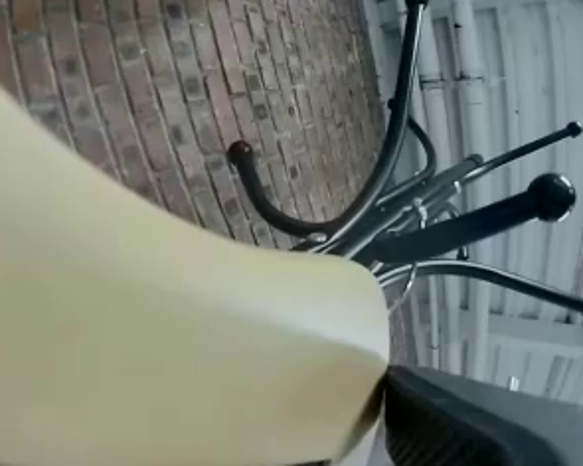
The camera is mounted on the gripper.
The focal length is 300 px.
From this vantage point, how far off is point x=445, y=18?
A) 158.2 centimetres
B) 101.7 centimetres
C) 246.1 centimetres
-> B
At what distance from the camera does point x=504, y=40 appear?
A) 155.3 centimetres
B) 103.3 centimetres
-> B
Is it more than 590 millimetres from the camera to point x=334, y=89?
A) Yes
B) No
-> A
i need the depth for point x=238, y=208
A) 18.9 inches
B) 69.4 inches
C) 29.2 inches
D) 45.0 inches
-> C
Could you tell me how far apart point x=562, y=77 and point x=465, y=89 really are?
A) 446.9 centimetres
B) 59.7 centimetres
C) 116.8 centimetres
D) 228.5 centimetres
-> B
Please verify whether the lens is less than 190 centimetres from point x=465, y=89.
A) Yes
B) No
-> A
